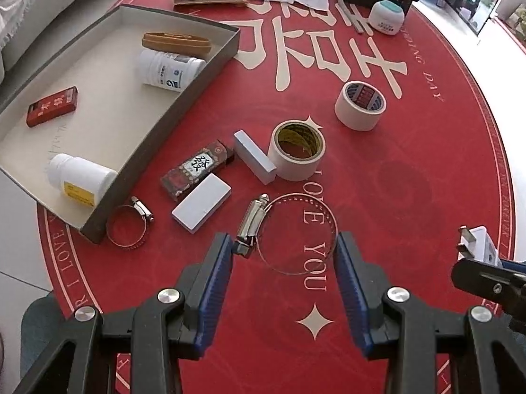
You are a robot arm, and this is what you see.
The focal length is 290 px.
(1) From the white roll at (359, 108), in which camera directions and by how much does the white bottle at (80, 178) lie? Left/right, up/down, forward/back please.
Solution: 9.4 inches to the left, 2.8 inches down, 4.1 inches back.
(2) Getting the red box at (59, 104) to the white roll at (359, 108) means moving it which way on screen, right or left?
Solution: Right.
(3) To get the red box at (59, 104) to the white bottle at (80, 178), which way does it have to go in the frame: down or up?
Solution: Down.
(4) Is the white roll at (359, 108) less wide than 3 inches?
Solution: Yep.
